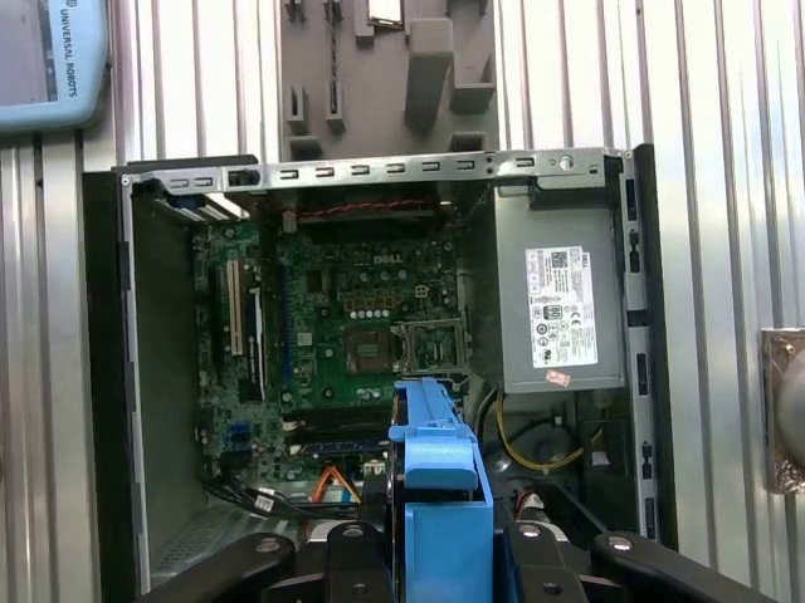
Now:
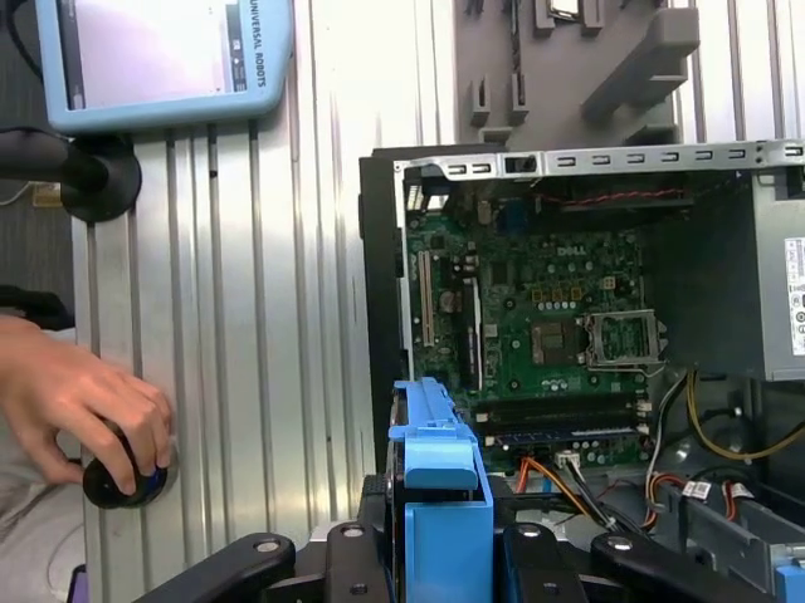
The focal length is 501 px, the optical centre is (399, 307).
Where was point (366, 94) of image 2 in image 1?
[192, 104]
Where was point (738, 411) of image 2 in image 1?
[559, 420]
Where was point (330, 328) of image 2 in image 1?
hidden
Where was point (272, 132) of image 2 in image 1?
[98, 142]
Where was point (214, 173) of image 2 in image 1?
[40, 184]
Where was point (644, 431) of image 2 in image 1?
hidden
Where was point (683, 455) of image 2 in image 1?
[504, 465]
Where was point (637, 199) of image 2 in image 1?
[373, 210]
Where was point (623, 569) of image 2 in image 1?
on the gripper
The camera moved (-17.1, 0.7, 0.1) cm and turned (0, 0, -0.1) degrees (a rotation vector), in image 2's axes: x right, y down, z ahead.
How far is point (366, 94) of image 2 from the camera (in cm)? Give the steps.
In image 1: (192, 104)
Lens distortion: small
With the camera's turn undone = (192, 104) rotated by (0, 0, 0.1) degrees = (192, 104)
Shift in x = 192 - 366 = -174 px
Pixels from centre = 192 - 399 = -207 px
Depth = (focal length * move right - pixels from centre * move ahead) / shift = (501 * (-17.1) - (-207) * 0.1) / (-174) = (-8567.1 - (-20.7)) / (-174) = -8546.4 / (-174) = 49.1 cm
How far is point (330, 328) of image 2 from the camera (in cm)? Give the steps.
In image 1: hidden, so can't triangulate
Estimated depth ≈ 47.9 cm
